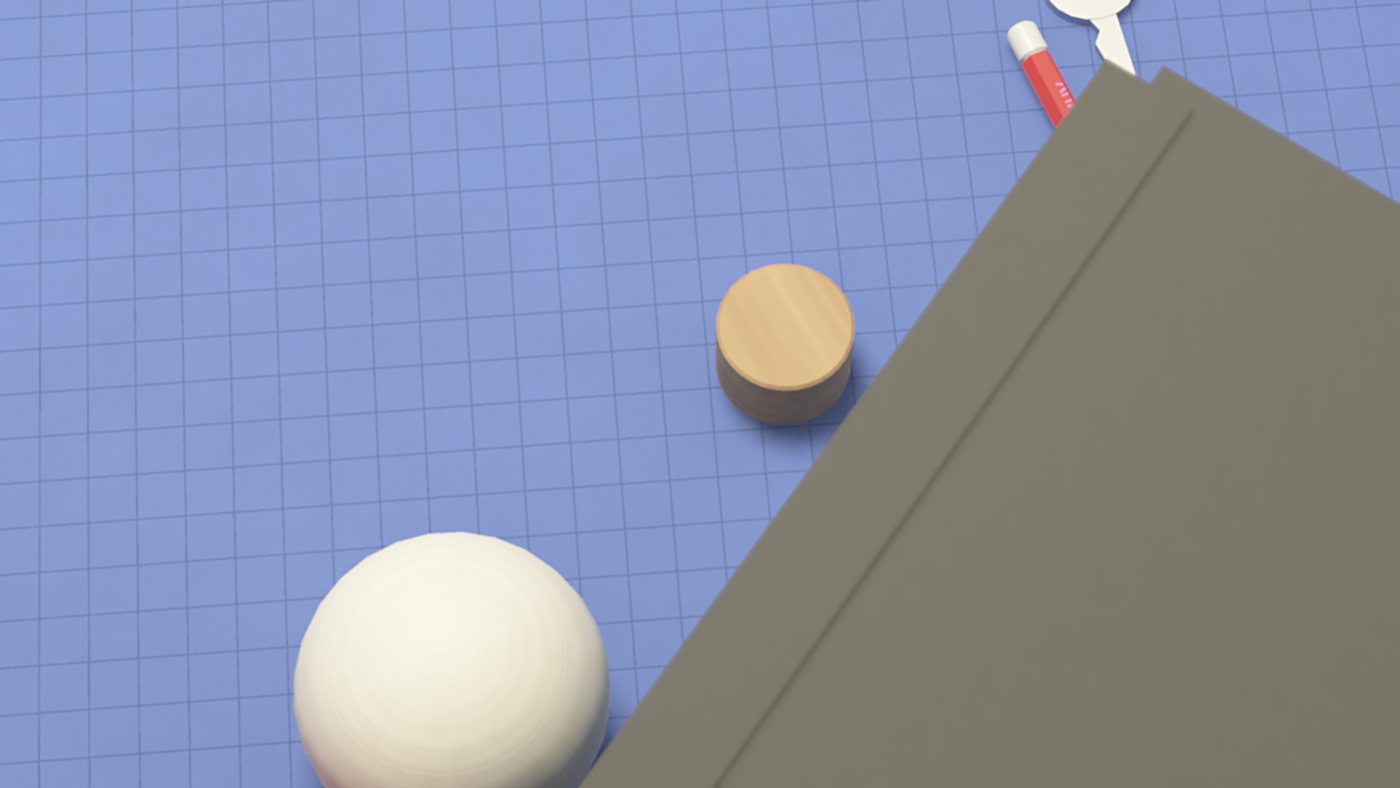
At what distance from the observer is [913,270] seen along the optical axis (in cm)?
72.8

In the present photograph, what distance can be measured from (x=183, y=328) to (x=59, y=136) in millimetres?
60

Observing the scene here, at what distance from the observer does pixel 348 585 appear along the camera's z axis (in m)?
0.641

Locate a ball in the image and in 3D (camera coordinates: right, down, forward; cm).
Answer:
(452, 672), at (-5.0, 5.6, 62.1)

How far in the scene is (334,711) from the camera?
62.8cm

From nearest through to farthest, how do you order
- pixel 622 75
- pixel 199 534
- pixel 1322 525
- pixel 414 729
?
pixel 1322 525 < pixel 414 729 < pixel 199 534 < pixel 622 75

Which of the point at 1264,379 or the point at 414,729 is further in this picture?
the point at 414,729

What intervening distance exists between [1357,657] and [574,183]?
15.71 inches

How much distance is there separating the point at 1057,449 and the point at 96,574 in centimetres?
37.5

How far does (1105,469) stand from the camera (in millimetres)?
369

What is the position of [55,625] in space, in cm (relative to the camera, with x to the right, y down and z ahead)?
(-14.5, 5.2, 69.3)

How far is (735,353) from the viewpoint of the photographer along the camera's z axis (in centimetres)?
69.6

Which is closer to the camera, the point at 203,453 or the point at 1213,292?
the point at 1213,292

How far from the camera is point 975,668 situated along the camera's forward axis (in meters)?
0.360

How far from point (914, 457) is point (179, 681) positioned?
35.4cm

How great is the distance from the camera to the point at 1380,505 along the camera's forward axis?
0.368 m

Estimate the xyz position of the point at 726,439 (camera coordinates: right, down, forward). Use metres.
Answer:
(0.006, 0.010, 0.711)

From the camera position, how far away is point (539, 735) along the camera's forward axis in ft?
2.057
